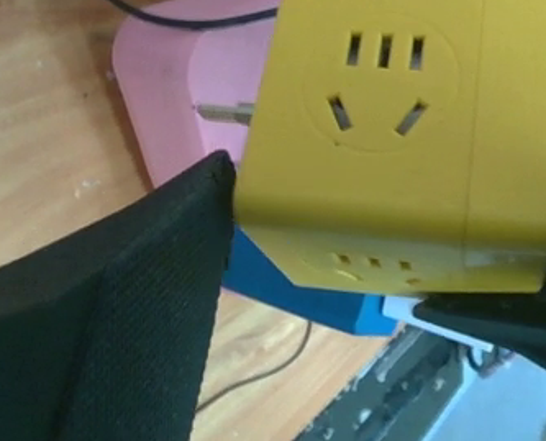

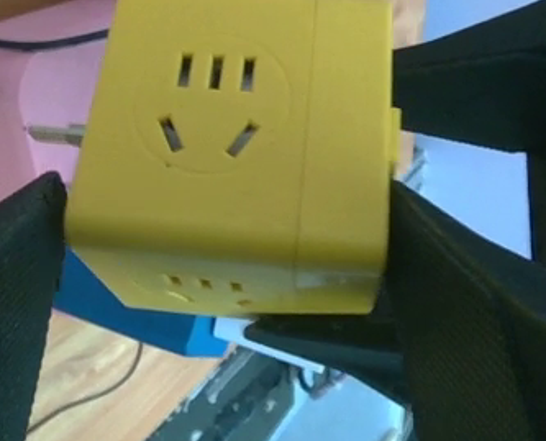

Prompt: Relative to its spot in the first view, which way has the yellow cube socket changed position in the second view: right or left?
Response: Left.

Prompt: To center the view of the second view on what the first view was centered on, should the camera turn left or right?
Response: Left.

